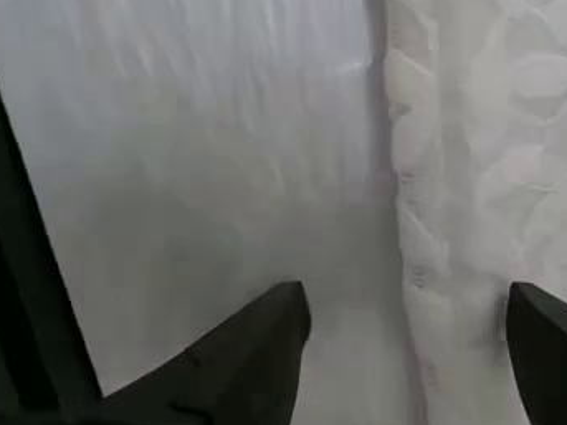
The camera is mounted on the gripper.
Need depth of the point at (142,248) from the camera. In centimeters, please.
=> 9.7 centimeters
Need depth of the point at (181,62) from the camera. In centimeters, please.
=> 9.2 centimeters
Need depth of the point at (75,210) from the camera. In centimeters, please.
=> 9.4 centimeters
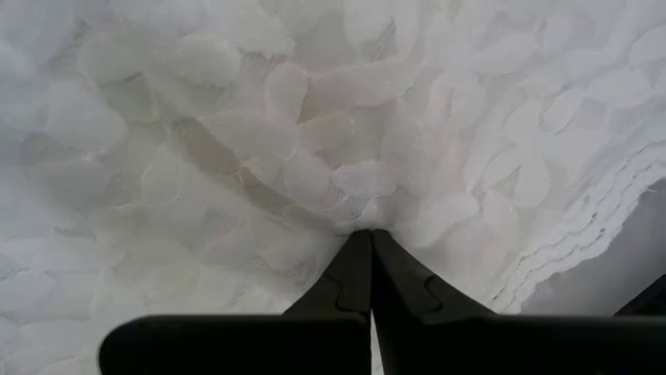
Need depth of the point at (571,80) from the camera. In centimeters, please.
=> 10.2 centimeters
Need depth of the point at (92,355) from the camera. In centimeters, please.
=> 9.1 centimeters
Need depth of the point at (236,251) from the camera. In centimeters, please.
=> 9.3 centimeters
